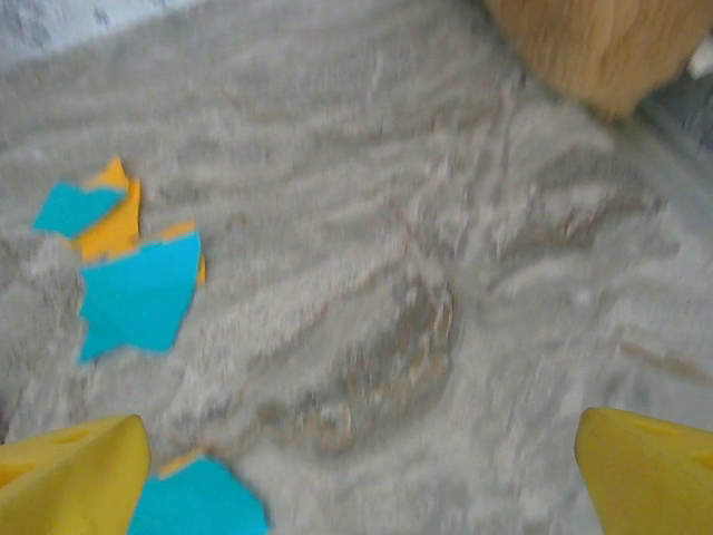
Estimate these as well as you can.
How much distance separates the camera from the surface at (309, 373)?
a) 348 millimetres
b) 222 millimetres
c) 545 millimetres
d) 141 millimetres
Answer: b) 222 millimetres
i need the depth for the surface at (408, 229)
a) 496 millimetres
b) 253 millimetres
Answer: b) 253 millimetres
Work out how far the surface at (452, 394) is from the camera's viewpoint.
a) 97 millimetres
b) 207 millimetres
Answer: b) 207 millimetres
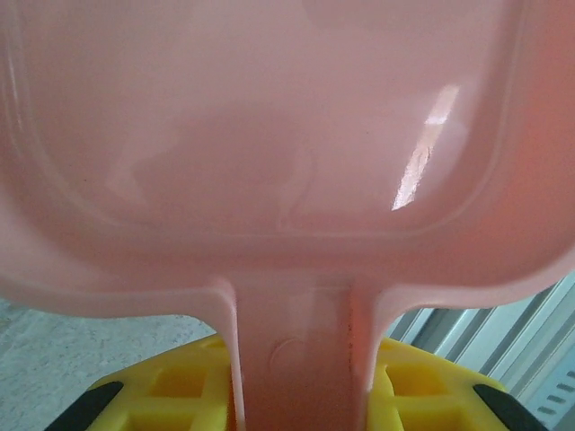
How much distance separates the camera from the surface at (526, 90)?
a) 89 millimetres
b) 53 millimetres
Answer: a) 89 millimetres
i need the depth for the surface at (273, 406)
a) 67 millimetres
b) 35 millimetres
Answer: a) 67 millimetres
Work out how far the surface at (418, 262) is from the camera's viewpoint.
a) 38 millimetres
b) 165 millimetres
c) 344 millimetres
d) 80 millimetres
Answer: d) 80 millimetres
